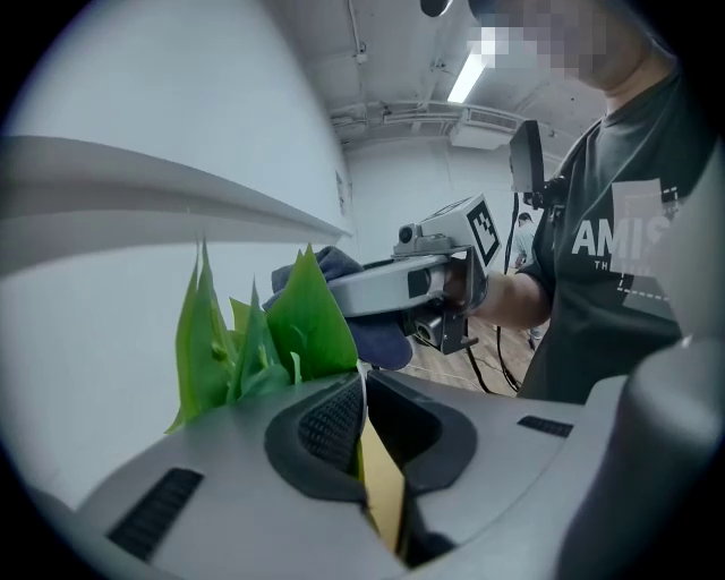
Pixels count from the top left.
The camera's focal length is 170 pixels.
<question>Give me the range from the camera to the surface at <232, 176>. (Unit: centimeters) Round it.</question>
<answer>38 centimeters</answer>
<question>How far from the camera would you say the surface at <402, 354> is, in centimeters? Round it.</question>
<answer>14 centimeters</answer>
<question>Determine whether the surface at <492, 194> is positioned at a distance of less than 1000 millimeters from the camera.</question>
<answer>nope</answer>
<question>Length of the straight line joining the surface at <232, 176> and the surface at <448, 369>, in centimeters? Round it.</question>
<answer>201 centimeters</answer>
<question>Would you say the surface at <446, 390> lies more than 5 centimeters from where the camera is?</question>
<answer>yep</answer>
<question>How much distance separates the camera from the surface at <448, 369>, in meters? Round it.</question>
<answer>1.49 meters</answer>
